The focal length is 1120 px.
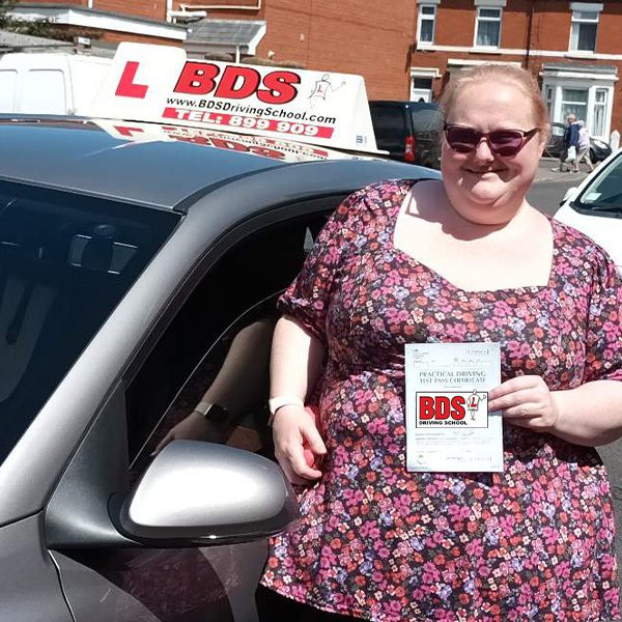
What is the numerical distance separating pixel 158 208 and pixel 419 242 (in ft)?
1.72

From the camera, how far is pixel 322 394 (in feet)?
7.43

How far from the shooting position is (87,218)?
2287 millimetres

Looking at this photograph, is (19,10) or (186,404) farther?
(19,10)

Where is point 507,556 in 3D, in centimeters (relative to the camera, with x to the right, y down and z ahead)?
(37, 46, 209)

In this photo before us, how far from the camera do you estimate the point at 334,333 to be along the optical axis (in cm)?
221

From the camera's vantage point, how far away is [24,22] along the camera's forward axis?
2275cm

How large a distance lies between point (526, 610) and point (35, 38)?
18678mm

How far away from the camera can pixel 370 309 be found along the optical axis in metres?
2.12

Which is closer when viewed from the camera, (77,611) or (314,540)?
(77,611)

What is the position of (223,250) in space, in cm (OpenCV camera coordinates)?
(-18, -12, 225)

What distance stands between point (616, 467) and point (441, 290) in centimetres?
381

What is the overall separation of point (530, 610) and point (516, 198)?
80 centimetres

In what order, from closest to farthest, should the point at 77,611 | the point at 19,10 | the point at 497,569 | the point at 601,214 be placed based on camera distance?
the point at 77,611, the point at 497,569, the point at 601,214, the point at 19,10

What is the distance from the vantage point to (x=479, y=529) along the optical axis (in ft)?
6.82

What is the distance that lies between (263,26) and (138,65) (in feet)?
85.7

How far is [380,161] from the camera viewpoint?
10.2 feet

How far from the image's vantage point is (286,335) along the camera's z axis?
2322 millimetres

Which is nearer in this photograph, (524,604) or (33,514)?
(33,514)

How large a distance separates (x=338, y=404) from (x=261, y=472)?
337 mm

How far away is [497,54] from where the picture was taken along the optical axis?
4569cm

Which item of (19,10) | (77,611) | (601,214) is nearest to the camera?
(77,611)

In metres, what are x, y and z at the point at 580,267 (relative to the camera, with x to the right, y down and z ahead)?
(0.53, -0.09, 2.22)
